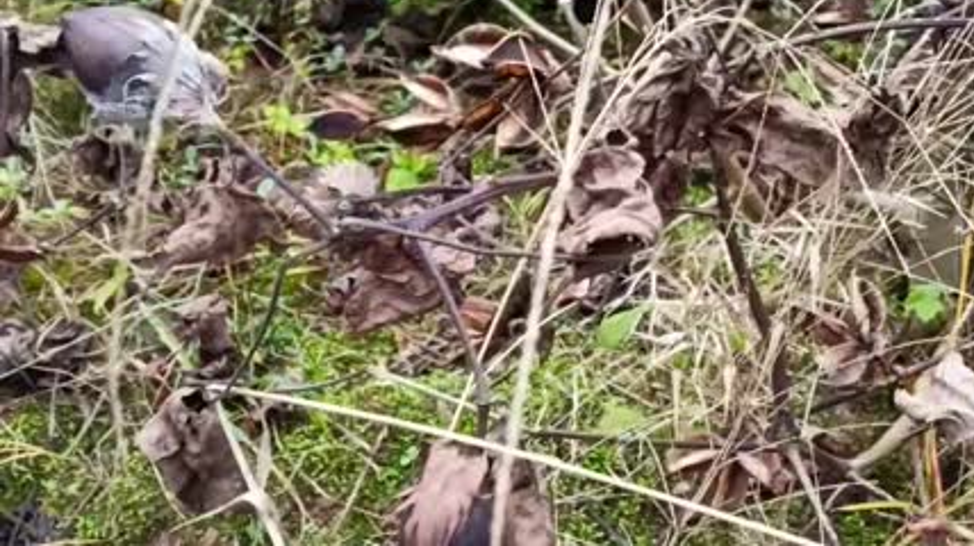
Input: What is the distance between the camera and the mottled brown leaf near (972, 422)?
Output: Around 114.3 cm.
Input: Find the depth of the thin twig near (463, 340).
Output: Around 110.6 cm.
